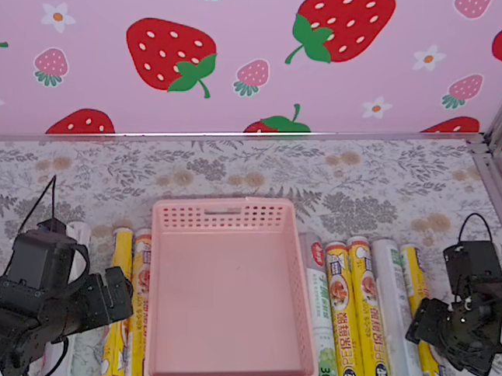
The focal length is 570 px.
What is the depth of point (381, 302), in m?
0.95
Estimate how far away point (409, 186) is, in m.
1.16
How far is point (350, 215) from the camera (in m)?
1.11
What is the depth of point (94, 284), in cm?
70.0
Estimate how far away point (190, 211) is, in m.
1.03
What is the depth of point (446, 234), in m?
1.08
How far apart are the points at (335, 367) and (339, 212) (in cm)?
34.0
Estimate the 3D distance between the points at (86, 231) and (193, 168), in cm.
27.5
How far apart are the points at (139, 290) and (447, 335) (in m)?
0.48
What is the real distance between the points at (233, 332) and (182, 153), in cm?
42.7
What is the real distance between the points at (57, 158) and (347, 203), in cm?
61.0
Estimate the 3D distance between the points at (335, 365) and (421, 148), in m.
0.57
